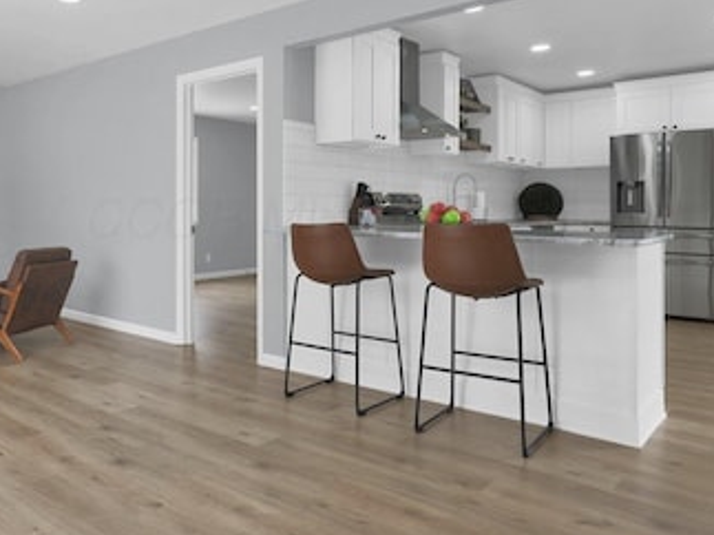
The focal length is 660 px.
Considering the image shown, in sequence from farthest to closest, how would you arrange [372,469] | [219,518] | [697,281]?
[697,281], [372,469], [219,518]

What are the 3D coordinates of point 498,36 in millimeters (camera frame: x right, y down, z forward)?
(1151, -1956, 5754)

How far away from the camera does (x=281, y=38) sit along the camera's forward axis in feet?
14.9

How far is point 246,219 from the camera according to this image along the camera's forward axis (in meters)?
10.9

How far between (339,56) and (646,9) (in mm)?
2259

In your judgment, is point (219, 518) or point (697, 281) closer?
point (219, 518)

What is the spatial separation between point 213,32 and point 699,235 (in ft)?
17.2

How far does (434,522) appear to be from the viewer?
2.60 m

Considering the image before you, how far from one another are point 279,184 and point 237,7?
1294mm

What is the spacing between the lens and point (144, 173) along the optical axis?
554cm

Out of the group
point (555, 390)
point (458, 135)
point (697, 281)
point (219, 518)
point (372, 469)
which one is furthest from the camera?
point (697, 281)

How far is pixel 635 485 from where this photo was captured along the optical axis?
3.10 m

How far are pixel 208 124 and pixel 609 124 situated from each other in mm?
5513

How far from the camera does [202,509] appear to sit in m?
2.55

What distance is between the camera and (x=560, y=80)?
7.89 meters

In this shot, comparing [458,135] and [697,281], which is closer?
[458,135]

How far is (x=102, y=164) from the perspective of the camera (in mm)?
5880

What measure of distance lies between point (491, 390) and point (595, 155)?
17.5 ft

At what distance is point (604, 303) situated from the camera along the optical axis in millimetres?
3595

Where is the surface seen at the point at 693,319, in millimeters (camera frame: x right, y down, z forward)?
(3269, 483, 7477)

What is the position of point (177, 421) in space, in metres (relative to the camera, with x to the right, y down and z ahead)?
(-0.98, 0.83, 3.52)

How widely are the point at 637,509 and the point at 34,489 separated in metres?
2.38

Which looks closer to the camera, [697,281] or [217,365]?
[217,365]
